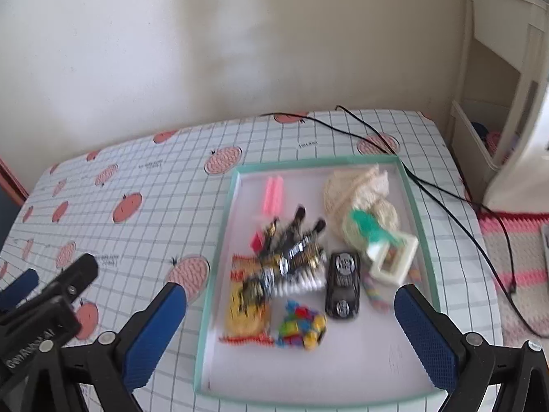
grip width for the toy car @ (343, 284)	3.3cm
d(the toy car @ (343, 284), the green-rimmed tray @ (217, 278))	14.5cm
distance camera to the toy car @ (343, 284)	22.6cm
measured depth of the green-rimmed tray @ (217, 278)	28.1cm
